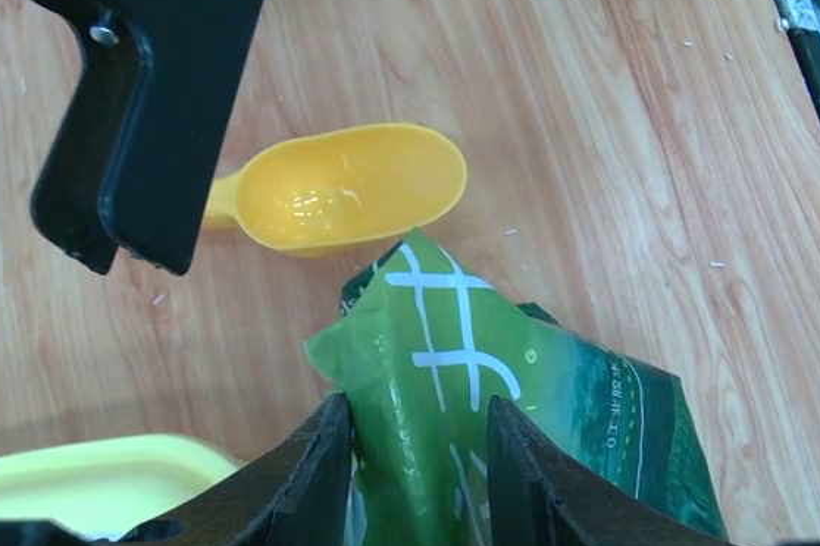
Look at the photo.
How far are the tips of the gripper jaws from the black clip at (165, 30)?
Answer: 0.092m.
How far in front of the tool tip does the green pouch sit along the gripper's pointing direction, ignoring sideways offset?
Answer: 0.008m.
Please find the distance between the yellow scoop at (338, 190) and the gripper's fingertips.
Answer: 0.207m.
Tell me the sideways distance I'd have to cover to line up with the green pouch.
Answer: Right: 0.003m.
